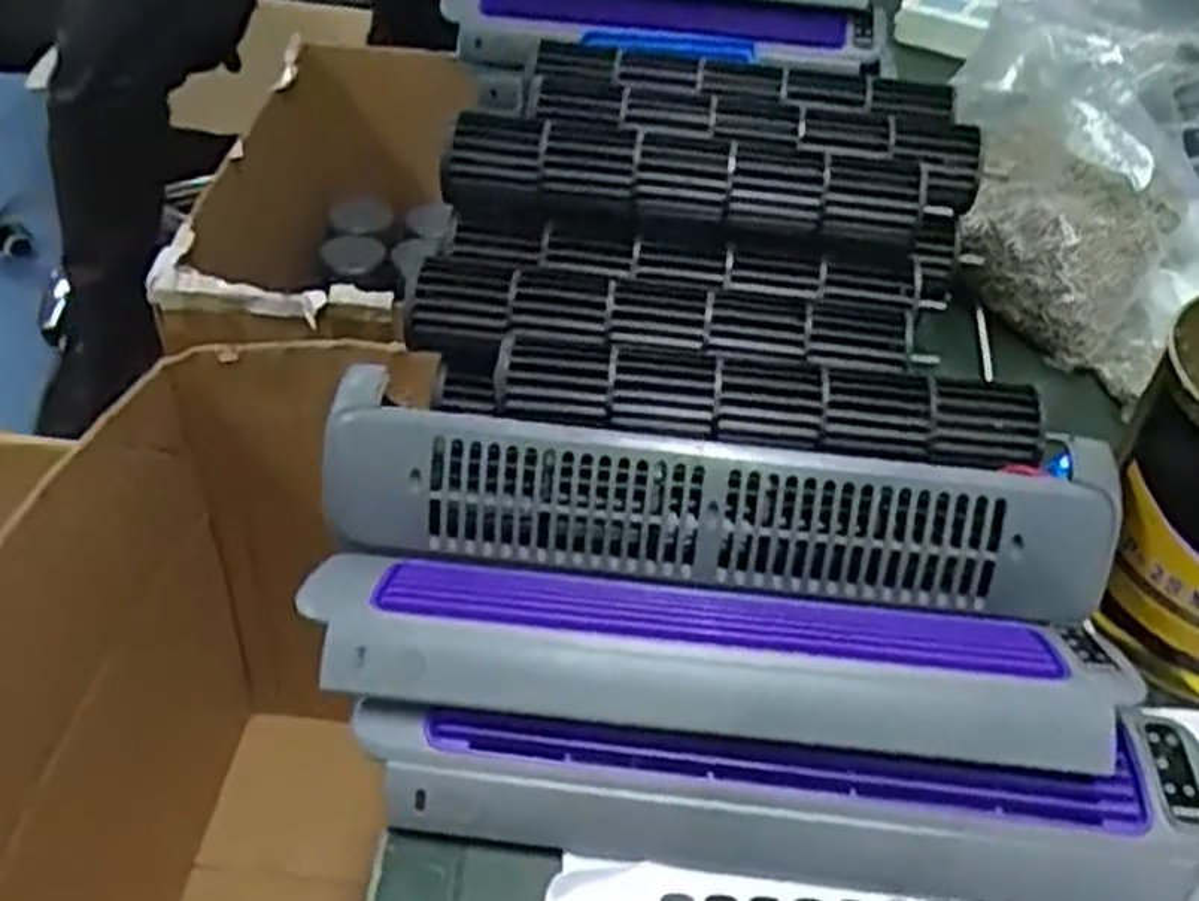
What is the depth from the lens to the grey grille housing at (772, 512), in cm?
42.7
